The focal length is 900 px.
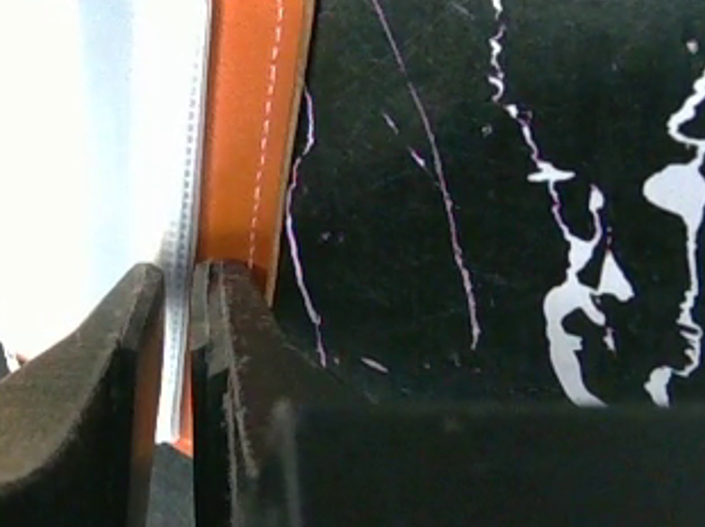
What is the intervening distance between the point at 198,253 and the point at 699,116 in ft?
0.261

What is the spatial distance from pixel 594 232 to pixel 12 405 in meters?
0.074

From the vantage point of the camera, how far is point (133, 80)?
0.134 m

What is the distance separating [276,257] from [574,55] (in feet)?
0.193

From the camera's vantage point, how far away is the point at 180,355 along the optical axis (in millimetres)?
163

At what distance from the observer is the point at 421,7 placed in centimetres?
11.3

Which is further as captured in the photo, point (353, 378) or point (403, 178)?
point (353, 378)

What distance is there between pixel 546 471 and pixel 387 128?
9.4cm

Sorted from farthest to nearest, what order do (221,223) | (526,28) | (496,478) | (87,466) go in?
(221,223)
(526,28)
(87,466)
(496,478)

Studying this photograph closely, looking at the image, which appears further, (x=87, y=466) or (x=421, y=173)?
(x=421, y=173)

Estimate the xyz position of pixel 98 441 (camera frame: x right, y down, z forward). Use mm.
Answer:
(-23, 16, 81)

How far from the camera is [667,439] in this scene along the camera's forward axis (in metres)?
0.037

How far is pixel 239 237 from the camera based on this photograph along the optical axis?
5.70 inches

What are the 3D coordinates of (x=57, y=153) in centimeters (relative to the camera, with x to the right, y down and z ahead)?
(-5.1, -1.9, 14.9)

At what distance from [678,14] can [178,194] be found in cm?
7.7

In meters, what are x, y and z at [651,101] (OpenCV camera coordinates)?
(0.034, -0.019, 0.106)

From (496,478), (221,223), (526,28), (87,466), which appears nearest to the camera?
(496,478)

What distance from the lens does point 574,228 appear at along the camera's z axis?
11.9 cm

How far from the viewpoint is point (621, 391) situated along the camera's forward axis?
0.422 ft

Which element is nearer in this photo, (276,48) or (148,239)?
(276,48)

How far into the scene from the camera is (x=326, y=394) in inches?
3.56

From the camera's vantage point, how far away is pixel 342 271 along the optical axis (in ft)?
0.466

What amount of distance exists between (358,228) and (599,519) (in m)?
0.103
